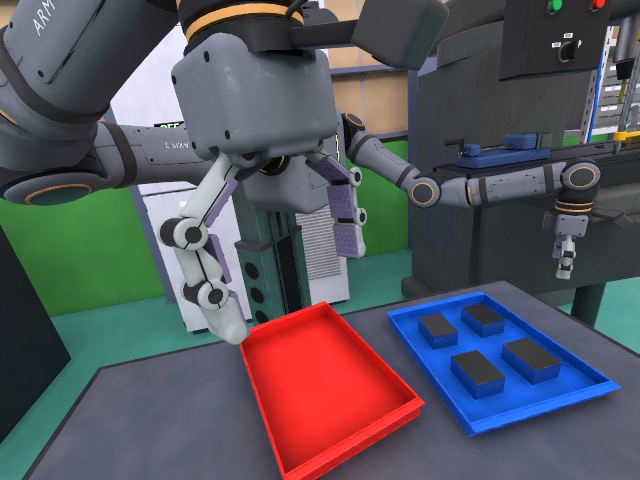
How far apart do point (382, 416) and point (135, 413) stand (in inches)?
13.09

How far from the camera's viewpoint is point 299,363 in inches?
17.45

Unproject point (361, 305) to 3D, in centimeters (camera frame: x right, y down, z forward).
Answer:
(30.5, 48.2, 211.9)

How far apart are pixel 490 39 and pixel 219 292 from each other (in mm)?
1551

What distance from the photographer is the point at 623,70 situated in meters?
0.893

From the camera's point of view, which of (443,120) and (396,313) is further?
(443,120)

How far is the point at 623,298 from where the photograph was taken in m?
1.870

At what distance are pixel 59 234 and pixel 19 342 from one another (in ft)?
3.281

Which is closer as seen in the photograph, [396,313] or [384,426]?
[384,426]

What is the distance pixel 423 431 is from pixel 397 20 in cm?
38.5

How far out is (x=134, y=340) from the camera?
2029 mm

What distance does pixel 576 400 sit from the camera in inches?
12.73

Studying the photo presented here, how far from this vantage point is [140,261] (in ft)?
8.055

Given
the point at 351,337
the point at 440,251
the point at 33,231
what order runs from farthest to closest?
the point at 33,231 > the point at 440,251 > the point at 351,337

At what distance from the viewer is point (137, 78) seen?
4.713 ft

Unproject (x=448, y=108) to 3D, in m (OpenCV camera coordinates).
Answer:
(0.634, -0.649, 1.423)

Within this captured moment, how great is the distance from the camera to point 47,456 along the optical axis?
1.153 ft

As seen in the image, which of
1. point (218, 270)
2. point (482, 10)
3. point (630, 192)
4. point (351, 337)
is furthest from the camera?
point (482, 10)

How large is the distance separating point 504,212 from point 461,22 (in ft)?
3.071

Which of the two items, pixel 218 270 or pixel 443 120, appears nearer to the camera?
pixel 218 270

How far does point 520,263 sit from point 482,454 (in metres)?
1.137

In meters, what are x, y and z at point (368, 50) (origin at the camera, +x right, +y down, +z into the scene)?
(0.018, -0.070, 0.107)

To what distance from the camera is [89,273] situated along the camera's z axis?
2.404 m
